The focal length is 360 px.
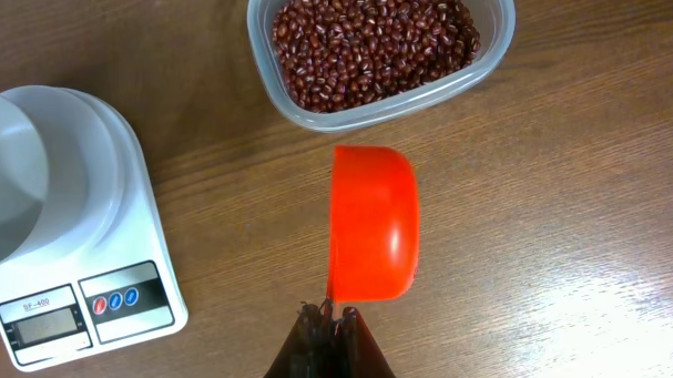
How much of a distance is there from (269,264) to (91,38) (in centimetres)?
26.0

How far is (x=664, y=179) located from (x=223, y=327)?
1.209 ft

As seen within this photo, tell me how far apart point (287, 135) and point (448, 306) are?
18.9 cm

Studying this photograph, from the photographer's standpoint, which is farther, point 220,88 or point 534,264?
point 220,88

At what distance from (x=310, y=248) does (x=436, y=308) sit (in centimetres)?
11.0

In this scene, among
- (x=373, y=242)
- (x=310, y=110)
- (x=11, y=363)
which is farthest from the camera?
(x=11, y=363)

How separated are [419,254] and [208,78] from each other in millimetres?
231

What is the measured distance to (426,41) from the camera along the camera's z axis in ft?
0.82

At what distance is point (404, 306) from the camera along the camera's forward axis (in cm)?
28.6

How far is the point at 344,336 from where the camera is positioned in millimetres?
74

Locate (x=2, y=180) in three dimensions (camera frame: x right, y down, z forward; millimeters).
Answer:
(-257, -7, 275)

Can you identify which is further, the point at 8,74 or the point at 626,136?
the point at 8,74

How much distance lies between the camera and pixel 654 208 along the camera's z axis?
274 millimetres

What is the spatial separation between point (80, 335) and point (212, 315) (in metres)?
0.11

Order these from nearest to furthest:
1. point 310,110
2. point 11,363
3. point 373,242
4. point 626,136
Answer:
point 373,242
point 310,110
point 626,136
point 11,363

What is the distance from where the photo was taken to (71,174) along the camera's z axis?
25.0cm

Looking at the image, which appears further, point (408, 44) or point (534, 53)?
point (534, 53)

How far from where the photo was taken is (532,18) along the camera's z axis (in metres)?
0.29

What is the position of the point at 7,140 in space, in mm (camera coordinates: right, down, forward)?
(-254, -38, 275)

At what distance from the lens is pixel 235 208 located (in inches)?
11.86

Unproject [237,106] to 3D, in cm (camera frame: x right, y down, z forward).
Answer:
(-8.4, -7.0, 30.6)

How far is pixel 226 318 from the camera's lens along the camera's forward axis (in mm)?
297

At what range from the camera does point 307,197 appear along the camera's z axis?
29.7cm
